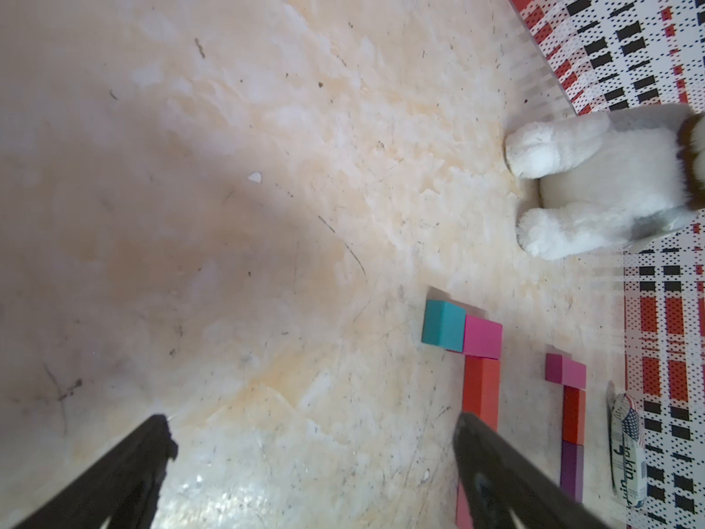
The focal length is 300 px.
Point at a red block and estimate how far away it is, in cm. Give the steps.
Position in the image: (480, 403)
Edges: (463, 392), (499, 394)
Apparent size = sqrt((499 - 463)**2 + (394 - 392)**2) = 36 px
Real size ~ 3.0 cm
Depth = focal length * real size / apparent size = 300 * 3.0 / 36 = 25.0 cm
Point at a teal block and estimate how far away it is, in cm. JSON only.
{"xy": [444, 318], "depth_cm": 20.7}
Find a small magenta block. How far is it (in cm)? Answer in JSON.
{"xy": [565, 371], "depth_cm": 33.5}
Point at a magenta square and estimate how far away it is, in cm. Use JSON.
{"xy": [483, 333], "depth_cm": 23.5}
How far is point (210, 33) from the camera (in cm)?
13.7
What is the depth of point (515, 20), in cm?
34.2
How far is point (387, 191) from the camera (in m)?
0.20
